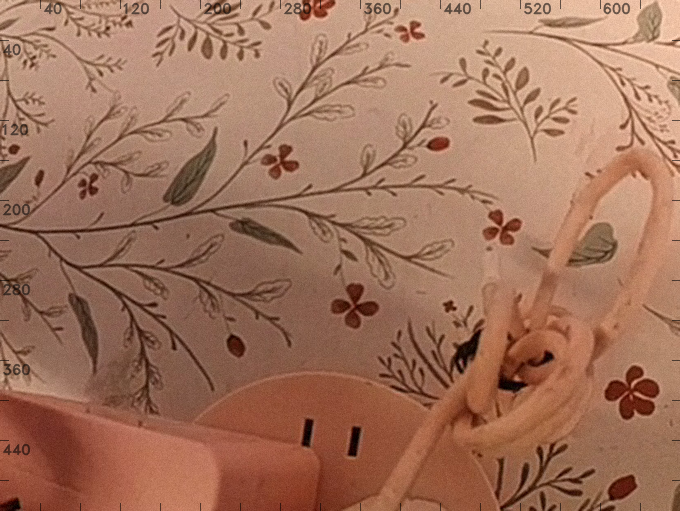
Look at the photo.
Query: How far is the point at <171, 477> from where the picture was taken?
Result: 8.1 centimetres
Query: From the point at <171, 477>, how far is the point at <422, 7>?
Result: 20.4 centimetres
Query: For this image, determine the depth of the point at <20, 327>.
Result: 20.5 centimetres
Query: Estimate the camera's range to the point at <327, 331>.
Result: 17.8 centimetres
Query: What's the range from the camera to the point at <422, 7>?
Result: 21.7 centimetres
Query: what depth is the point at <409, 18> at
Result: 21.6 centimetres
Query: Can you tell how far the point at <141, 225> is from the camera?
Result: 20.8 centimetres
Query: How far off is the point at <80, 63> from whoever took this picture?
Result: 25.2 centimetres
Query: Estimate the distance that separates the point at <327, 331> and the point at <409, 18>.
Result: 13.2 centimetres
